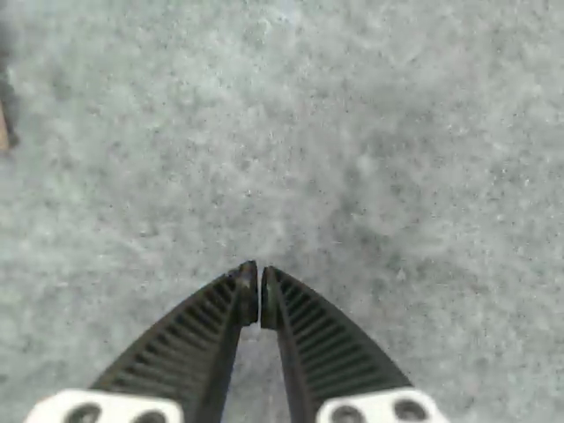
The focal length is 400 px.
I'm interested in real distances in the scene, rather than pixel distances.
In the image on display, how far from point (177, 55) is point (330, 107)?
0.203 feet

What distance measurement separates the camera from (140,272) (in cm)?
13.5

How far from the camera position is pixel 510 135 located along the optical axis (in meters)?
0.18

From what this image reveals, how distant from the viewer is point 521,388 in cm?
16.7

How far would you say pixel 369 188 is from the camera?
0.529 ft

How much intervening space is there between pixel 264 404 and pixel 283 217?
0.215ft

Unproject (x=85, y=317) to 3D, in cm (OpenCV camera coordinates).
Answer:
(-6.2, 3.6, 12.9)

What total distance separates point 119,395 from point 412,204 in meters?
0.13

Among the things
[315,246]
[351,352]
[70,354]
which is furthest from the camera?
[315,246]

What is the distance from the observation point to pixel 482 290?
0.17 metres

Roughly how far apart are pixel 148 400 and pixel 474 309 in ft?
0.46

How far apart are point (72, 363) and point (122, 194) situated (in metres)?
0.06

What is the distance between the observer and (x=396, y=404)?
0.246 ft

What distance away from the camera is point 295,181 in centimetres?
15.3

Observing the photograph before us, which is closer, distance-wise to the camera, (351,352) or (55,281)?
(351,352)

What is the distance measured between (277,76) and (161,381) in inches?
4.65

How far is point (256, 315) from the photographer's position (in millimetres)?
121

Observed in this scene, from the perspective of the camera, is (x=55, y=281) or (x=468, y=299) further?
(x=468, y=299)

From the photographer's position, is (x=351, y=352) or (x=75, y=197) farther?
(x=75, y=197)

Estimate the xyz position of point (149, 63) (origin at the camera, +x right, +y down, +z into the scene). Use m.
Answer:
(-0.047, -0.052, 0.147)

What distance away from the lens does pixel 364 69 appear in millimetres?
168

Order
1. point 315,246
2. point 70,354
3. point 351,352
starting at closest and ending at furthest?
point 351,352 < point 70,354 < point 315,246

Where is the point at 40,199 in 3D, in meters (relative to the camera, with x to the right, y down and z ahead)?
(-0.077, -0.002, 0.131)
